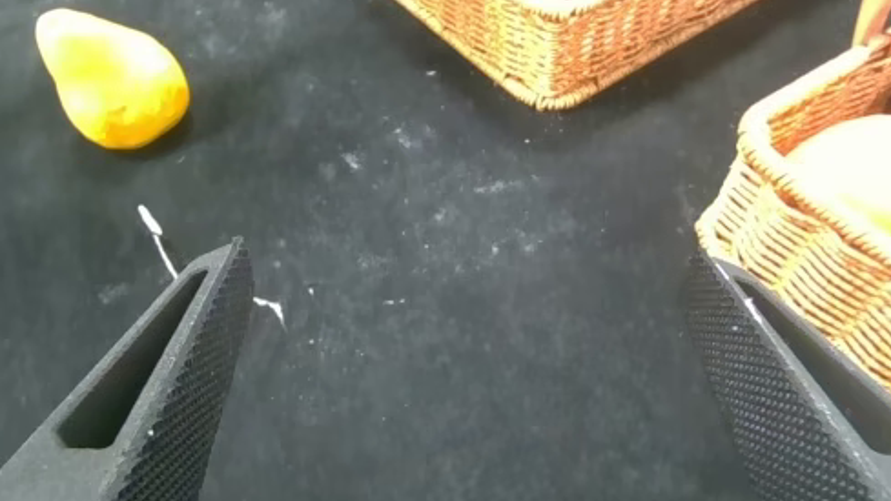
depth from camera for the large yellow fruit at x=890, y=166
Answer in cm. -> Roughly 21.6 cm
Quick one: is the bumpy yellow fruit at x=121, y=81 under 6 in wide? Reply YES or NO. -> YES
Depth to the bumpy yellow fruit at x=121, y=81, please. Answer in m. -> Roughly 0.342 m
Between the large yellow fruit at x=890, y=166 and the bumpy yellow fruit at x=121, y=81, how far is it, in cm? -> Roughly 37.8 cm
